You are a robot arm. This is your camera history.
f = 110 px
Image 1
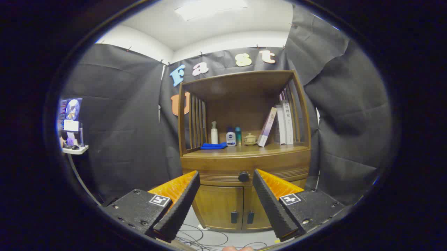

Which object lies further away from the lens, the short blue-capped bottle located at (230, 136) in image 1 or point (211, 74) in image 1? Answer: Point (211, 74) in image 1 is more distant.
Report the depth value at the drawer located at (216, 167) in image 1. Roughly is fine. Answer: About 410 millimeters.
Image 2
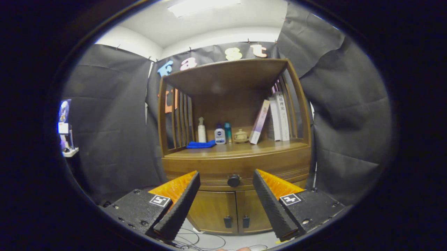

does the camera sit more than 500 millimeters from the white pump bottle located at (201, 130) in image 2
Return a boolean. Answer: true
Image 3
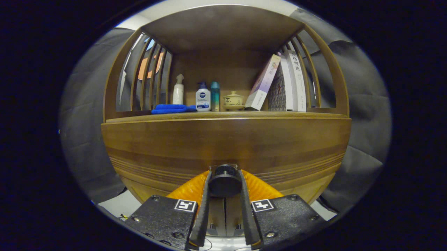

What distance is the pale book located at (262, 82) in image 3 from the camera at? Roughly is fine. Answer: About 282 millimeters.
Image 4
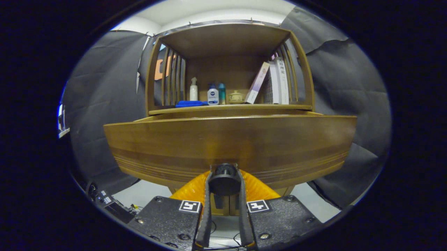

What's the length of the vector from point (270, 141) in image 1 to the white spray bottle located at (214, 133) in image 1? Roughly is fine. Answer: I get 378 millimeters.
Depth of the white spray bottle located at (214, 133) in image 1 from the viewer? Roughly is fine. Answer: It's roughly 745 millimeters from the lens.
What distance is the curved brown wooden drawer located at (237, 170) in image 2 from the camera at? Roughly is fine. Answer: That's 325 millimeters.
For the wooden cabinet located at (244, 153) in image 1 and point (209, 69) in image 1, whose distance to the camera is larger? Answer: Point (209, 69) in image 1, I'd say.
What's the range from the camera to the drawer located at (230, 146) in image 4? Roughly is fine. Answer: That's 144 millimeters.
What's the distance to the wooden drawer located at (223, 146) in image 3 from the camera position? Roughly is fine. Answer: Maybe 139 millimeters.
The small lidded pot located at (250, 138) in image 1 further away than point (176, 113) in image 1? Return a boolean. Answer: false
